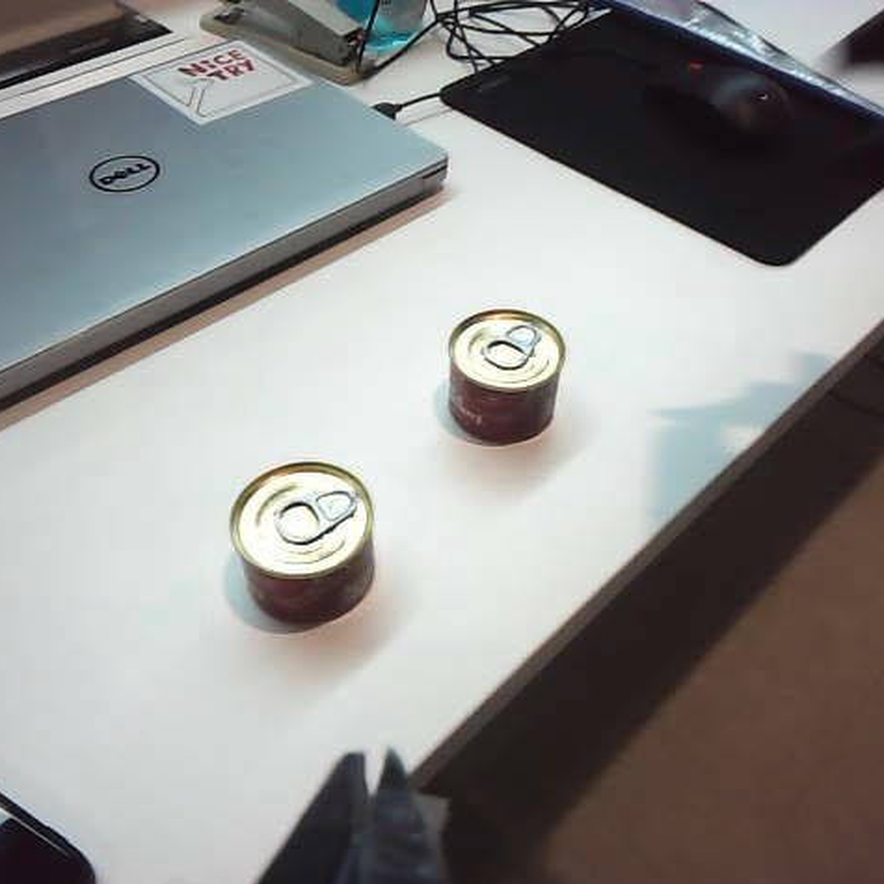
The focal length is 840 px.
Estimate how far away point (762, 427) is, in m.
0.408
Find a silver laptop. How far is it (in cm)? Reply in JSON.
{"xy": [47, 233], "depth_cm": 45.8}
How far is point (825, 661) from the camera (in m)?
1.011
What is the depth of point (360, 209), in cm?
49.3
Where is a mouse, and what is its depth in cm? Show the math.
Location: (741, 103)
Endpoints: (673, 70), (791, 129)
Size in the image = √((791 − 673)² + (129 − 70)²) = 132 px
Real size ≈ 9.2 cm
Depth = focal length × real size / size in the image = 840 × 9.2 / 132 = 58.5 cm
